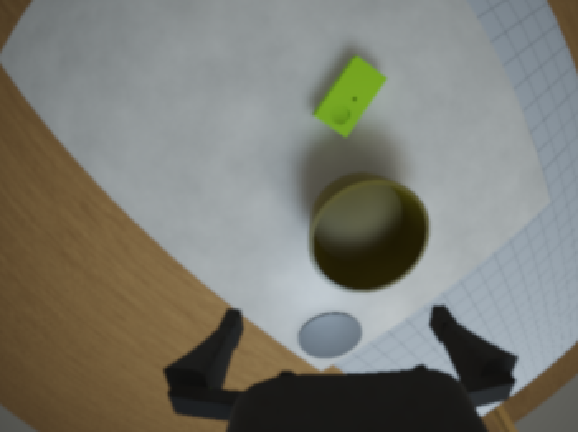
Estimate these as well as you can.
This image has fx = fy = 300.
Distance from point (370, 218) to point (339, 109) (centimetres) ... 12.0 centimetres
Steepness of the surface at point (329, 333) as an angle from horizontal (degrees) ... 0°
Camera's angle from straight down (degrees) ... 23°
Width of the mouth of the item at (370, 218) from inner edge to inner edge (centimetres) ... 11.1 centimetres
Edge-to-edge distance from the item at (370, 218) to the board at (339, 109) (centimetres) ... 3.7 centimetres
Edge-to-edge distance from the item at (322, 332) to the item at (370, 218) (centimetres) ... 7.4 centimetres
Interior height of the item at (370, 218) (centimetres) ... 4.7 centimetres
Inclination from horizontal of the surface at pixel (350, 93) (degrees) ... 1°
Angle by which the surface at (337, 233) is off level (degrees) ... 0°
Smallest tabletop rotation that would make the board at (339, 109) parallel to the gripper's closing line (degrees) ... 56°
